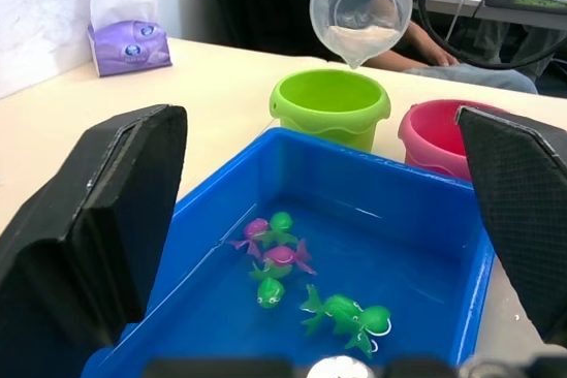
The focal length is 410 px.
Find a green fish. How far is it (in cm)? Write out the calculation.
Location: (353, 321)
Edge pixels: (303, 310), (385, 335)
Span in the image = √((385 - 303)² + (335 - 310)²) = 86 px
True span ≈ 5.6 cm
Distance = focal length · true span / span in the image = 410 · 5.6 / 86 = 26.7 cm
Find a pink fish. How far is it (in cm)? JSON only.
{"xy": [257, 226], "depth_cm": 33.7}
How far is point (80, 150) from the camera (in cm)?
6.8
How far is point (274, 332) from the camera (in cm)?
26.5
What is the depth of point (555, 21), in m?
1.033
